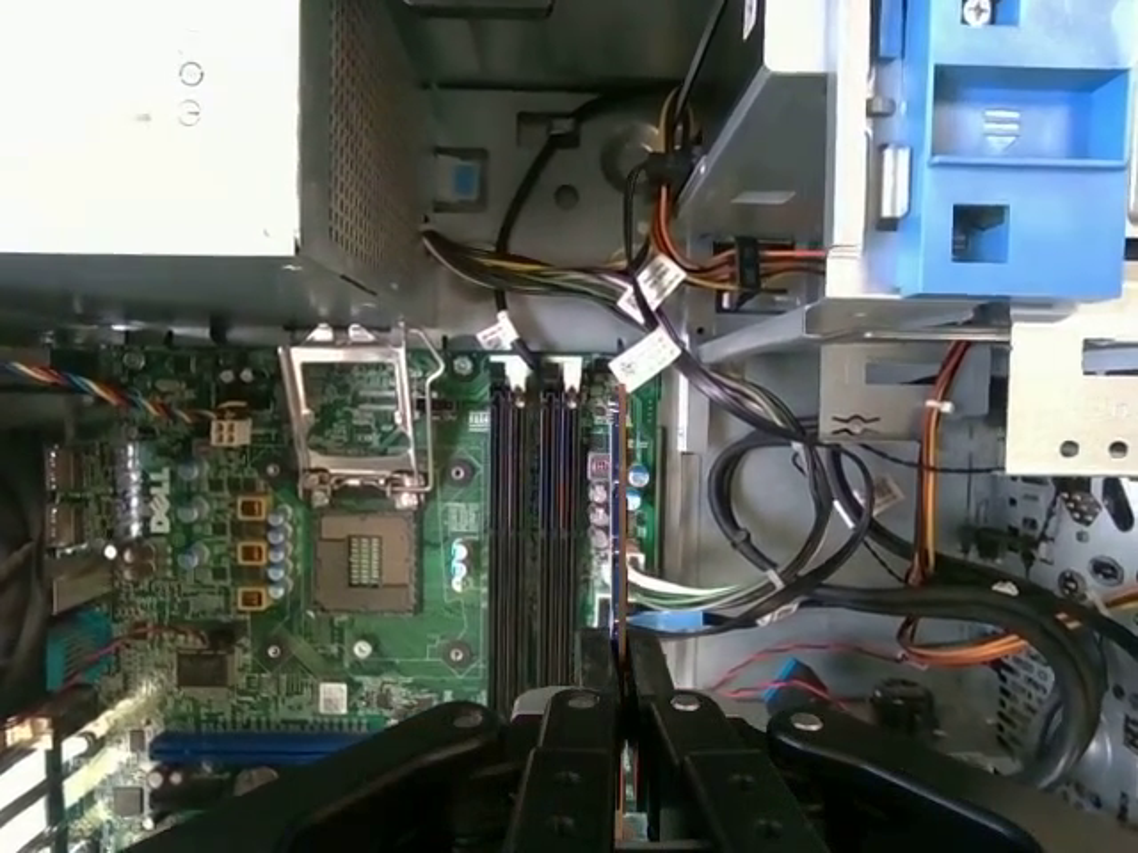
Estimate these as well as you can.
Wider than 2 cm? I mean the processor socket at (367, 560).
yes
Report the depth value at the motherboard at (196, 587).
Roughly 28.8 cm.
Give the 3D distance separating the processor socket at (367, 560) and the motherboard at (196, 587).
~7.2 cm
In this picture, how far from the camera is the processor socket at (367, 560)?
Its depth is about 28.7 cm.
